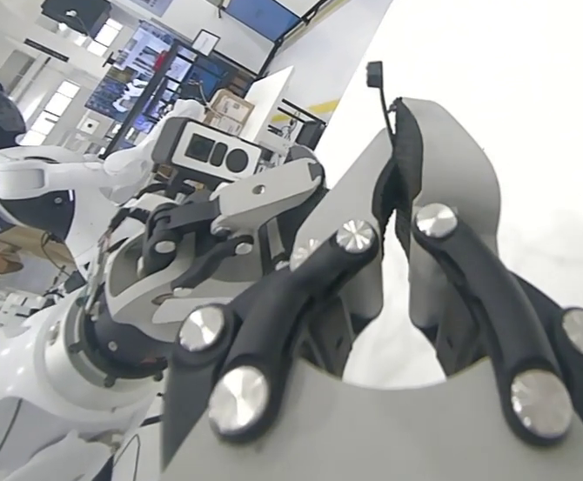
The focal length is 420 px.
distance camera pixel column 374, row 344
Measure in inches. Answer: The depth is 12.8 inches.
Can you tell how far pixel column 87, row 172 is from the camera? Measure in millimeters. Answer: The camera is 1610 millimeters from pixel column 87, row 172.
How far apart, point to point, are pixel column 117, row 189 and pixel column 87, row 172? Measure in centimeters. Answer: Around 11.9 centimeters.
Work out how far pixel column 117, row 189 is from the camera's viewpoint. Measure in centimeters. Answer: Its depth is about 169.1 centimeters.
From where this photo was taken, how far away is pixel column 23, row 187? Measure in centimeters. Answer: Maybe 156.6 centimeters.
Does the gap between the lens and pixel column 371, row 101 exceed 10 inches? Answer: Yep
